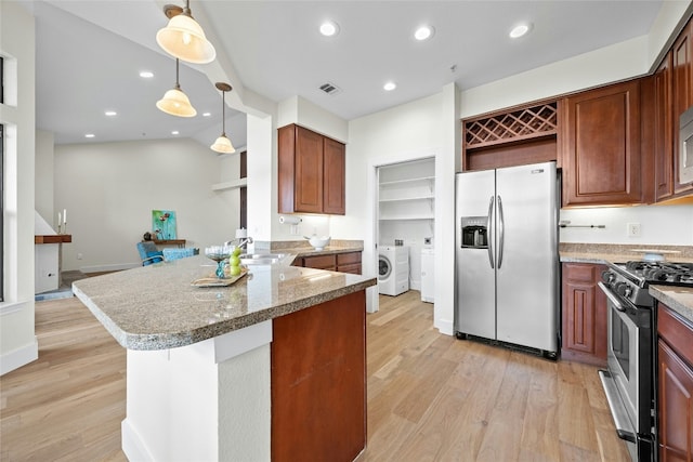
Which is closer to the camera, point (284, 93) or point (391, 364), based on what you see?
point (391, 364)

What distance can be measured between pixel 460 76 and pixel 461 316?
2545 mm

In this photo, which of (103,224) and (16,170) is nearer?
(16,170)

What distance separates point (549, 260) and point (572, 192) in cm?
72

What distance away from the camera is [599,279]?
226 cm

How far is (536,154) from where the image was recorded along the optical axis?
3.05 meters

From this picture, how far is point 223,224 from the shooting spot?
8453mm

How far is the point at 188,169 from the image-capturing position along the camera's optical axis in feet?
25.8

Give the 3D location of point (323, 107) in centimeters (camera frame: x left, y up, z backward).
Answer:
(32, 167, -375)

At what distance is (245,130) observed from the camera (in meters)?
6.18

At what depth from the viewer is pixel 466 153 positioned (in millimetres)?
3314

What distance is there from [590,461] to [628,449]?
0.84 feet

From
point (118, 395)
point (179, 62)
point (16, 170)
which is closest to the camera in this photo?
point (118, 395)

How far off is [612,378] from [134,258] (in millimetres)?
9164

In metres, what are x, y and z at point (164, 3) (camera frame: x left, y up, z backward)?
(1.21, 1.51, -1.84)

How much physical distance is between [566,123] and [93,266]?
948 centimetres

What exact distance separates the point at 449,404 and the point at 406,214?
3530 millimetres

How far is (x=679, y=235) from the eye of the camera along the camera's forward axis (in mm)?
2359

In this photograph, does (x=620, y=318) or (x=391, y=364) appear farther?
(x=391, y=364)

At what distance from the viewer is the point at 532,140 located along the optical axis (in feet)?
9.89

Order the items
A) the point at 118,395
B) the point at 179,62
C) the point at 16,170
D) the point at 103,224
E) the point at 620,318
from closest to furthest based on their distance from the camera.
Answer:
1. the point at 620,318
2. the point at 118,395
3. the point at 16,170
4. the point at 179,62
5. the point at 103,224

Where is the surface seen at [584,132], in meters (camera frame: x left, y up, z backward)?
(-2.18, 0.91, -2.54)

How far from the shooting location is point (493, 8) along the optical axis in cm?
203
